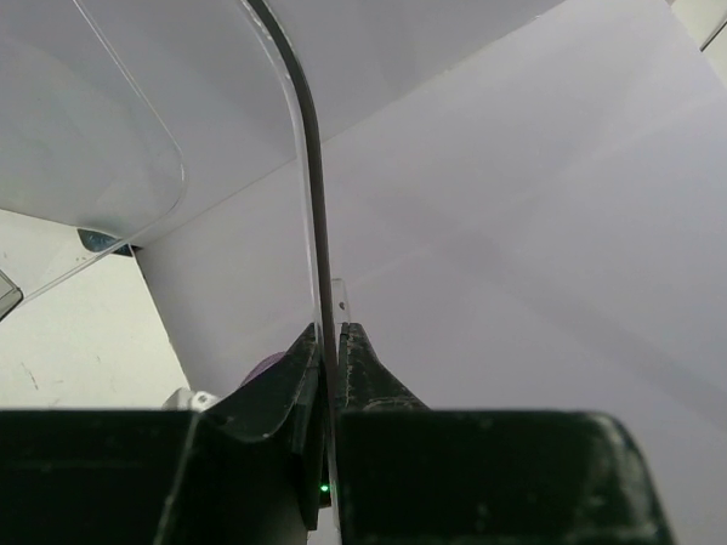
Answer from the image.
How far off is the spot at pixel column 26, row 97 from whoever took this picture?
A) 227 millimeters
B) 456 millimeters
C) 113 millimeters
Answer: B) 456 millimeters
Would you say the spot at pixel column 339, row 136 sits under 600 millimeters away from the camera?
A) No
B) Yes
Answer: A) No
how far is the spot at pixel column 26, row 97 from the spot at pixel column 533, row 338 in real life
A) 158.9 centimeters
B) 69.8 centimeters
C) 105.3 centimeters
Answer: B) 69.8 centimeters
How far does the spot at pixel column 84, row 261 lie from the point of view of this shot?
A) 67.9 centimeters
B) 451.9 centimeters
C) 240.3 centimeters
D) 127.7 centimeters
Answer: A) 67.9 centimeters
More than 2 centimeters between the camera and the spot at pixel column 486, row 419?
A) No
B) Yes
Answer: B) Yes
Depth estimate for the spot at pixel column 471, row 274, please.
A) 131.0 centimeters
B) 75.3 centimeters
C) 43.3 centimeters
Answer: B) 75.3 centimeters
